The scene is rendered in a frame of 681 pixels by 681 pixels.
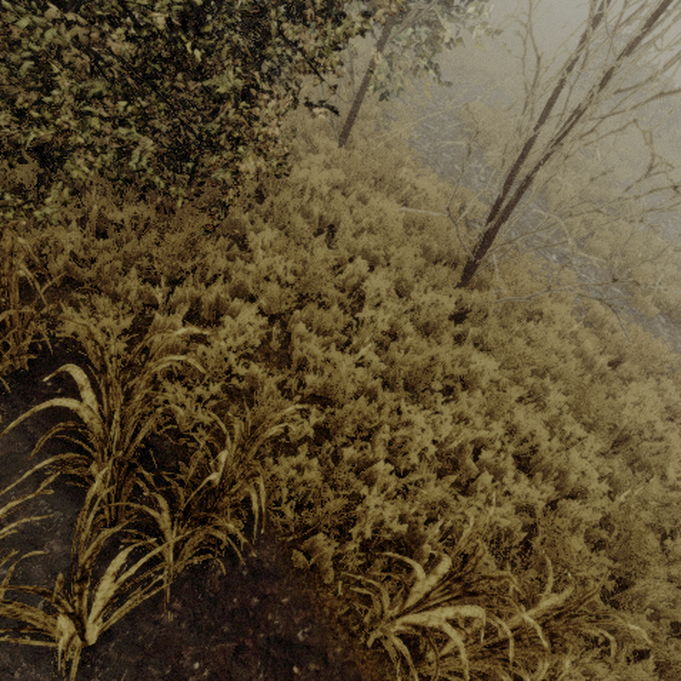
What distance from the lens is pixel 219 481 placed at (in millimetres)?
3089

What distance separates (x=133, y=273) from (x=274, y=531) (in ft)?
9.43

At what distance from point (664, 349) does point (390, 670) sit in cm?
690

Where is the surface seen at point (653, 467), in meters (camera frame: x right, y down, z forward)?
(3.76, 1.50, 5.50)

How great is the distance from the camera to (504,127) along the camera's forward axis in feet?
41.8

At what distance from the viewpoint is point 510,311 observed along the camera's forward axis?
718 cm

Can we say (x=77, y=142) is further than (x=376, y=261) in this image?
No

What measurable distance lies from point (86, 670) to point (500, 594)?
8.48 ft

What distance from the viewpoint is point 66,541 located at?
11.3ft

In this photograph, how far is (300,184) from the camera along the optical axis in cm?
676

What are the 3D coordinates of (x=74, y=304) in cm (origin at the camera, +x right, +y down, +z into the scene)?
(-264, -38, 464)

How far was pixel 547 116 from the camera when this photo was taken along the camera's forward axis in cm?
573

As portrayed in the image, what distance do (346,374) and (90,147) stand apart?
3619 millimetres

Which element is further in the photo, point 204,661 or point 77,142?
point 77,142

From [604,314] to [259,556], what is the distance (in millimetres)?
6978

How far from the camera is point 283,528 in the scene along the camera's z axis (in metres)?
3.98

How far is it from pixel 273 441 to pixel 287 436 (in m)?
0.16

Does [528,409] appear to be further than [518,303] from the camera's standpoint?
No

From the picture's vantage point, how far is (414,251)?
661 cm

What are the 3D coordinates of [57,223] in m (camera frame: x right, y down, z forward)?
(-2.83, -1.19, 4.60)

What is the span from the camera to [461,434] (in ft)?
15.4

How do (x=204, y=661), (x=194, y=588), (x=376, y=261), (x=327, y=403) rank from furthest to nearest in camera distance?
(x=376, y=261) > (x=327, y=403) > (x=194, y=588) > (x=204, y=661)

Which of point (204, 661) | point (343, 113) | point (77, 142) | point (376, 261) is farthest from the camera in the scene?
point (343, 113)
